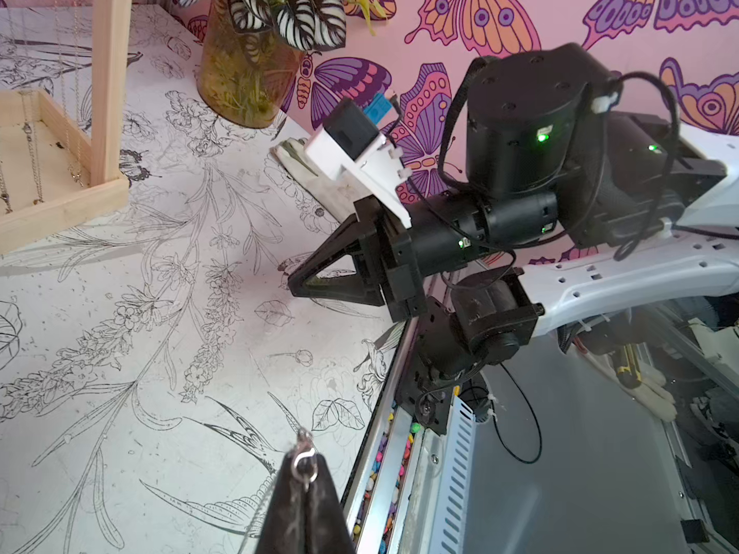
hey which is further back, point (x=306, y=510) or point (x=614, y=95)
Probably point (x=614, y=95).

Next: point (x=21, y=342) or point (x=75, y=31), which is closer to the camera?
Pretty sure it's point (x=21, y=342).

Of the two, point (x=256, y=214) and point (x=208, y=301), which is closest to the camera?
Point (x=208, y=301) is the nearer one.

